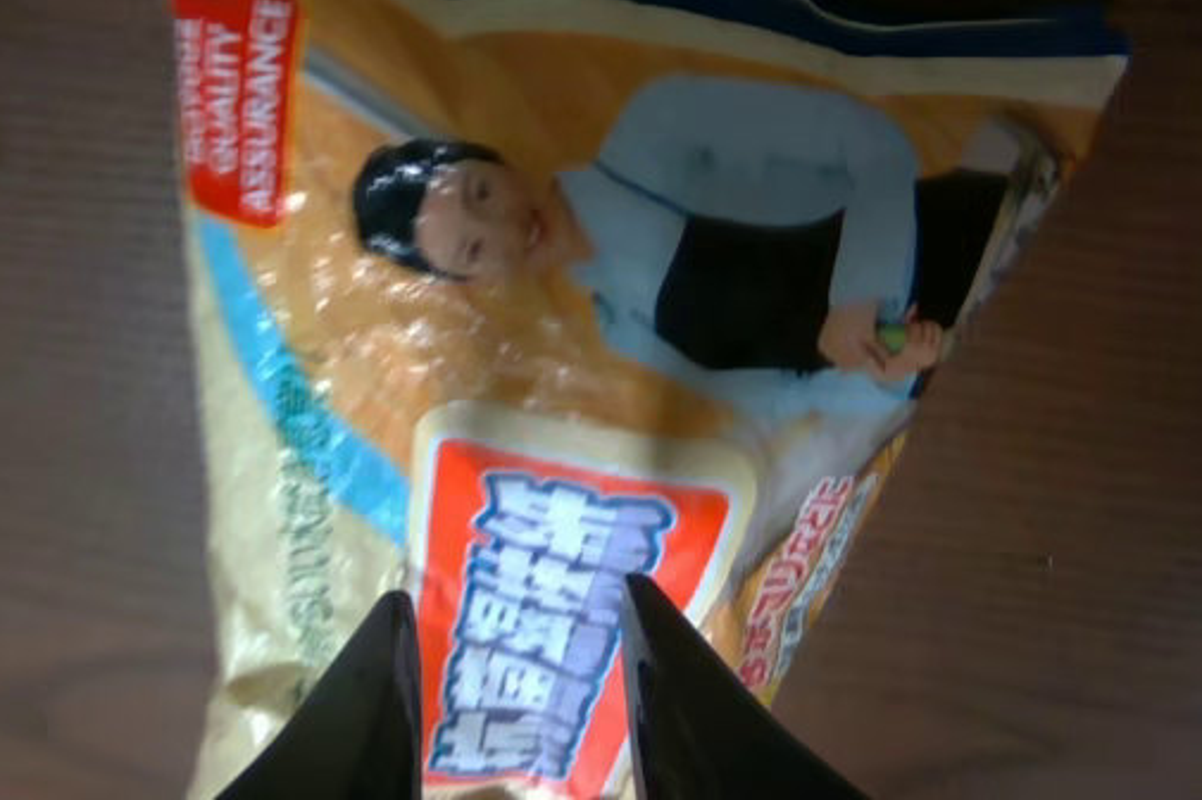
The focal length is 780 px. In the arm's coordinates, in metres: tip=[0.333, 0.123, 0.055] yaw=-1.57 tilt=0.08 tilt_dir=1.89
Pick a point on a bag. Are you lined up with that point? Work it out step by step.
Bag: at (612, 205)
Going straight down, the gripper lands at: (509, 528)
Gap right in the image ≈ 0.012 m
Gap up in the image ≈ 0.049 m
Image right, in the arm's axes = (cos(yaw), sin(yaw)) = (cos(-1.57), sin(-1.57)) = (0.001, -1.000)
Image up, in the arm's axes = (-sin(yaw), cos(yaw)) = (1.000, 0.001)
Move = gap right × image right + gap up × image up = 0.012 × (0.001, -1.000) + 0.049 × (1.000, 0.001) = (0.049, -0.012) m
Target = tip + move = (0.333, 0.123) + (0.049, -0.012) = (0.382, 0.111) m
Length of the move = √(0.049² + (-0.012)²) = 0.050 m
Lined up (within 0.02 m)? 0.050 ≥ 0.02, so no
